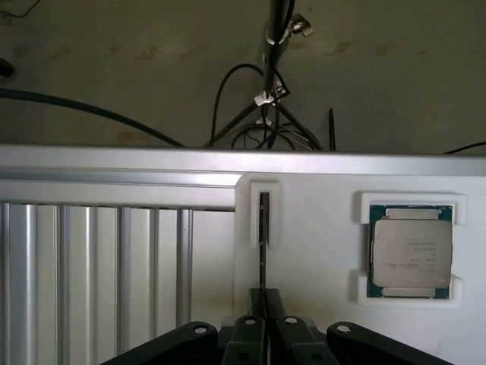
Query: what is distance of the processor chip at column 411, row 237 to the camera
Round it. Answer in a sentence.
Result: The estimated depth of the processor chip at column 411, row 237 from the camera is 16 cm.
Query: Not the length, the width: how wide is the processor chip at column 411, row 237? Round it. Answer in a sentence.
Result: Edge to edge, the processor chip at column 411, row 237 spans 4 cm.
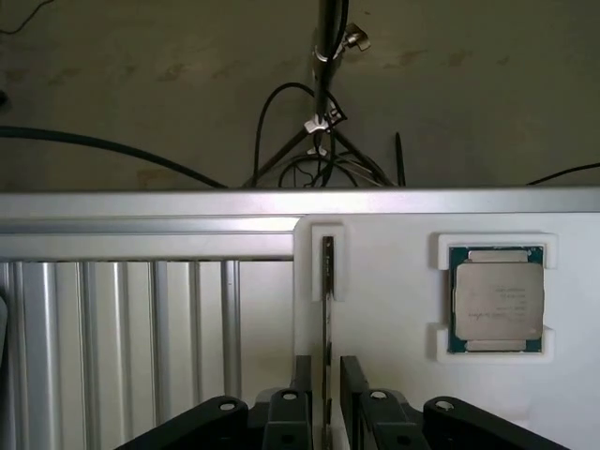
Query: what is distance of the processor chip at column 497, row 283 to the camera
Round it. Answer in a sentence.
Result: The estimated depth of the processor chip at column 497, row 283 from the camera is 18 cm.
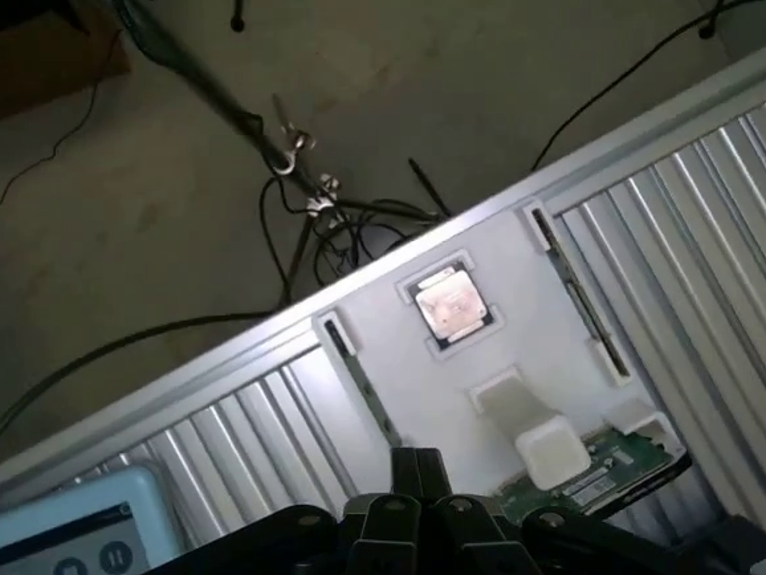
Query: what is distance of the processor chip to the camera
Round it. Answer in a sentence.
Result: The estimated depth of the processor chip from the camera is 38 cm.
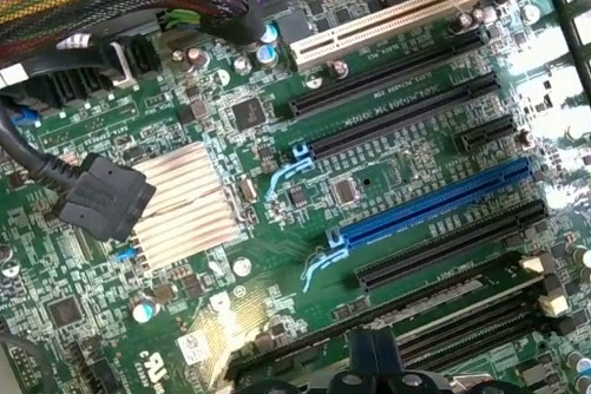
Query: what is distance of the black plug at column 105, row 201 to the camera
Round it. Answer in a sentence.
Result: The estimated depth of the black plug at column 105, row 201 from the camera is 14 cm.
